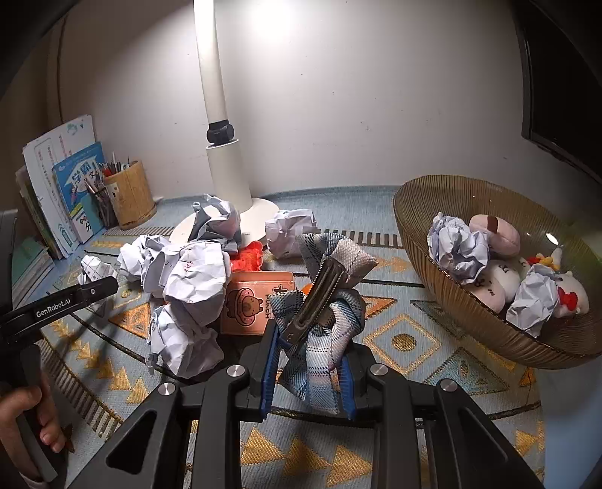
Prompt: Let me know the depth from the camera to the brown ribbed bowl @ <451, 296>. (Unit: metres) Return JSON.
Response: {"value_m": 0.110}

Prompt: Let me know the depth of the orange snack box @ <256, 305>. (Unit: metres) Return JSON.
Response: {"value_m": 0.164}

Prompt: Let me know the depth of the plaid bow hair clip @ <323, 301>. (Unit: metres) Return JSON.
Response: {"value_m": 0.098}

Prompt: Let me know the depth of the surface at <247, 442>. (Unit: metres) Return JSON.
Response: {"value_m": 0.110}

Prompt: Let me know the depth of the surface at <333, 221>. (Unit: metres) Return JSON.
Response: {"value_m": 0.305}

